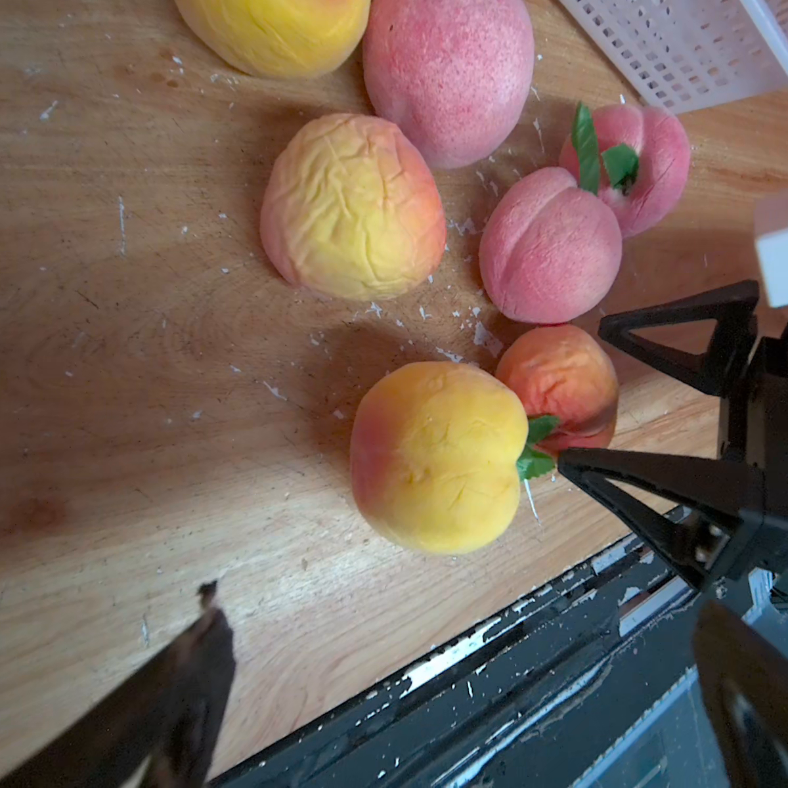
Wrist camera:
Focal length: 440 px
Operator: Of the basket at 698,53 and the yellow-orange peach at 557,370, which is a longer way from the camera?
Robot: basket
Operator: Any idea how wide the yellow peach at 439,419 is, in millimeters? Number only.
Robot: 67
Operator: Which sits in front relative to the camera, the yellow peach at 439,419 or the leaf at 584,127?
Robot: yellow peach
